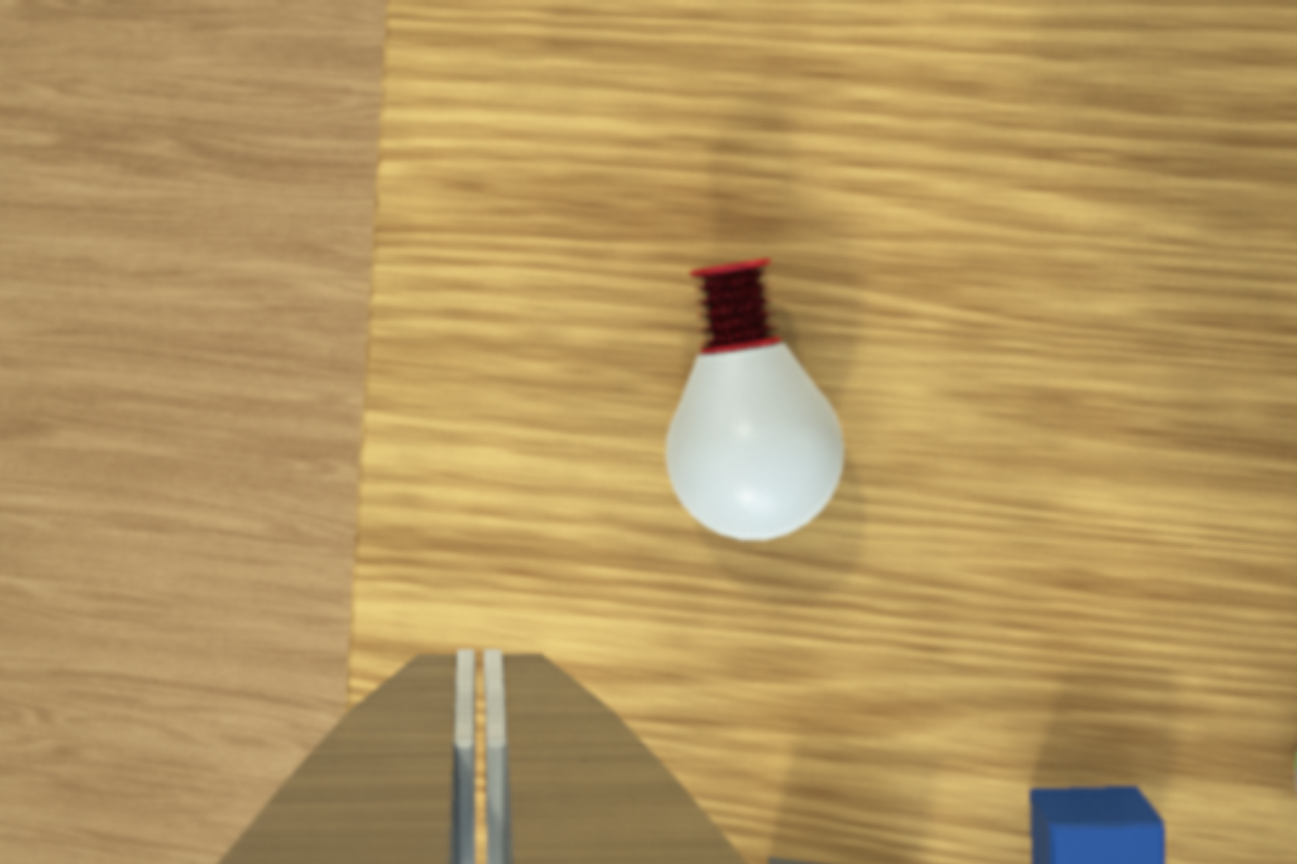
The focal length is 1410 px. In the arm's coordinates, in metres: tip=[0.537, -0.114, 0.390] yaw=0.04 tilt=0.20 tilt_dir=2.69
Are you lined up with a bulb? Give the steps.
Bulb: pixel (751, 418)
Going straight down, the gripper lands at: (656, 402)
Offset right in the picture ≈ 0.030 m
Offset up in the picture ≈ 0.001 m
Picture right, in the arm's axes = (cos(yaw), sin(yaw)) = (cos(0.04), sin(0.04)) = (0.999, 0.040)
Picture up, in the arm's axes = (-sin(yaw), cos(yaw)) = (-0.040, 0.999)
Move = offset right × picture right + offset up × picture up = 0.030 × (0.999, 0.040) + 0.001 × (-0.040, 0.999) = (0.030, 0.002) m
Goal = tip + move = (0.537, -0.114) + (0.030, 0.002) = (0.567, -0.112) m
Distance to move = √(0.030² + 0.002²) = 0.030 m
Lined up (within 0.02 m)? 0.030 ≥ 0.02, so no
